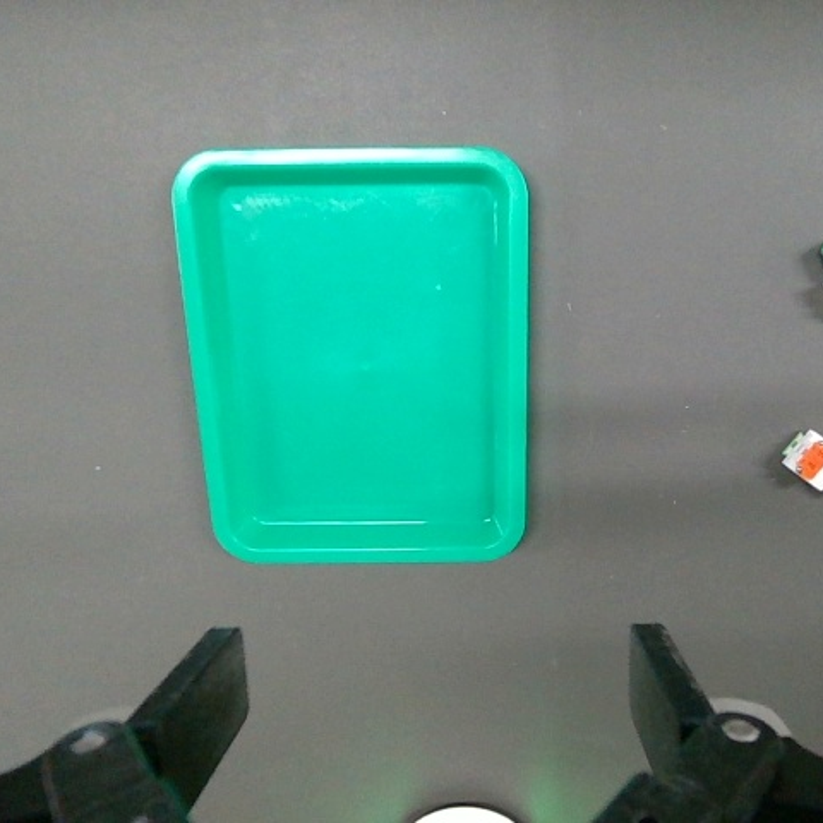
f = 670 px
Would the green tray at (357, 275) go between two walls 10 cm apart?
No.
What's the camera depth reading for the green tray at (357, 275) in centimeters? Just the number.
53.0
